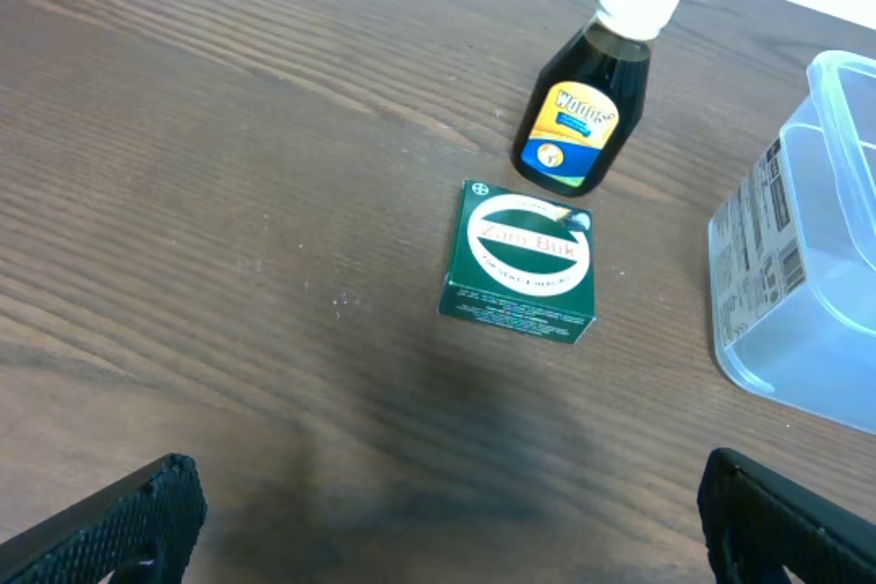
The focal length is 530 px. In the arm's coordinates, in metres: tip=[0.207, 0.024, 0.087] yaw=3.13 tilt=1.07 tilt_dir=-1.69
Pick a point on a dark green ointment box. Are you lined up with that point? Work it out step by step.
Dark green ointment box: at (519, 276)
Going straight down, the gripper lands at: (374, 559)
Offset right in the image ≈ 0.050 m
Offset up in the image ≈ 0.107 m
Image right, in the arm's axes = (cos(yaw), sin(yaw)) = (cos(3.13), sin(3.13)) = (-1.000, 0.012)
Image up, in the arm's axes = (-sin(yaw), cos(yaw)) = (-0.012, -1.000)
Move = offset right * image right + offset up * image up = 0.050 * (-1.000, 0.012) + 0.107 * (-0.012, -1.000) = (-0.051, -0.106) m
Goal = tip + move = (0.207, 0.024) + (-0.051, -0.106) = (0.156, -0.082) m
Distance to move = sqrt((-0.051)^2 + (-0.106)^2) = 0.118 m
Lined up (within 0.02 m)? 0.118 >= 0.02, so no
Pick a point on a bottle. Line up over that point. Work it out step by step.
Bottle: at (584, 112)
Going straight down, the gripper lands at: (374, 559)
Offset right in the image ≈ 0.079 m
Offset up in the image ≈ 0.187 m
Image right, in the arm's axes = (cos(yaw), sin(yaw)) = (cos(3.13), sin(3.13)) = (-1.000, 0.012)
Image up, in the arm's axes = (-sin(yaw), cos(yaw)) = (-0.012, -1.000)
Move = offset right * image right + offset up * image up = 0.079 * (-1.000, 0.012) + 0.187 * (-0.012, -1.000) = (-0.081, -0.186) m
Goal = tip + move = (0.207, 0.024) + (-0.081, -0.186) = (0.126, -0.162) m
Distance to move = sqrt((-0.081)^2 + (-0.186)^2) = 0.203 m
Lined up before the move (within 0.02 m)? 0.203 >= 0.02, so no
